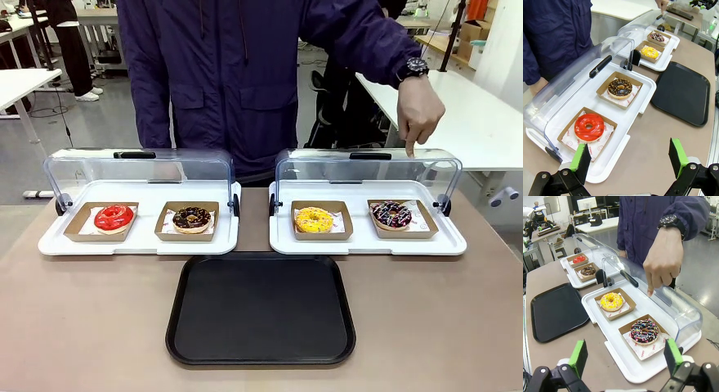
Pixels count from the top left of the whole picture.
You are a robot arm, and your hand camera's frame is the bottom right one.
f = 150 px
**Estimate the distance from the camera to the surface at (567, 283).
(A) 1510 mm (B) 785 mm**
B

**What is the distance between the camera and the surface at (572, 335)?
(A) 519 mm (B) 280 mm**
A

**the depth at the surface at (588, 365)?
(A) 234 mm (B) 435 mm**
B

**distance from camera to the surface at (543, 333)?
(A) 536 mm (B) 897 mm**
A

**How far is the surface at (567, 283) away from the surface at (543, 333)?
(A) 334 mm (B) 574 mm**
A

